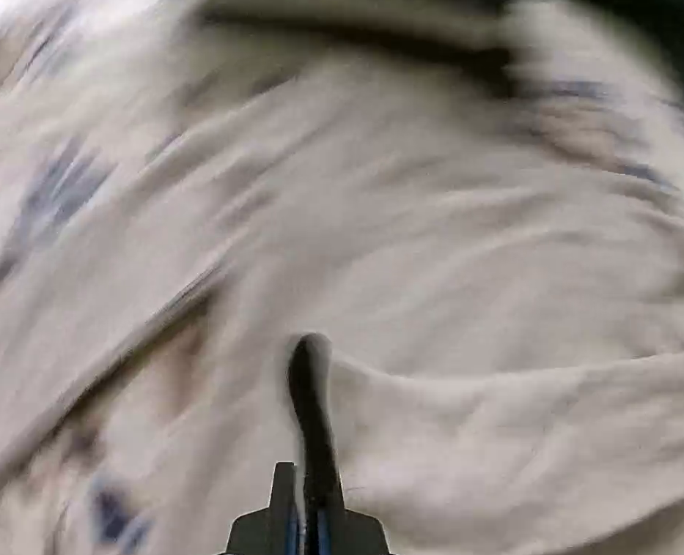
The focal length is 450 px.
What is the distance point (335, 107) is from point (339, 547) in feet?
0.57

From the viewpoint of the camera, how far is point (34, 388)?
129 millimetres

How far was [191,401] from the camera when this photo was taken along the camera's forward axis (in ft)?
0.44

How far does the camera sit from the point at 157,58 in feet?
0.68

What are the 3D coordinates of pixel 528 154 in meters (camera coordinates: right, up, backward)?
(0.088, 0.061, -0.196)

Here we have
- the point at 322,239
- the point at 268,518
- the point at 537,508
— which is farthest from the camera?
the point at 322,239

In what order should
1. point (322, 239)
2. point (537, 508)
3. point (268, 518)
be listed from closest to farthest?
point (268, 518)
point (537, 508)
point (322, 239)

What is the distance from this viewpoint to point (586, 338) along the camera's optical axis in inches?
6.21

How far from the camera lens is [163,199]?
0.17 m

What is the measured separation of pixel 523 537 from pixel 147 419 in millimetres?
125

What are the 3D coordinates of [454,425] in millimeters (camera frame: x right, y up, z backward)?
(35, -43, -129)

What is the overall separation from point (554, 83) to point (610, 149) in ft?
0.16

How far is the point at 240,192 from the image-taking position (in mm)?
170

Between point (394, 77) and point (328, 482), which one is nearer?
point (328, 482)

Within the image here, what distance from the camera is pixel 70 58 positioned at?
21.1cm

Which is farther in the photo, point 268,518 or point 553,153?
point 553,153

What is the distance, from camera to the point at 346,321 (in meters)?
0.15

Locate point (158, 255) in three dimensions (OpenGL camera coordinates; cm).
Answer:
(-6.6, 1.0, -15.6)

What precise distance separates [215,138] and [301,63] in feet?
0.21

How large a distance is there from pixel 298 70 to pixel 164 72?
67 millimetres

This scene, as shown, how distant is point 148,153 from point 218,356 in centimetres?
9.7

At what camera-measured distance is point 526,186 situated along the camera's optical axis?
0.613ft

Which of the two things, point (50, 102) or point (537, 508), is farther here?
point (50, 102)
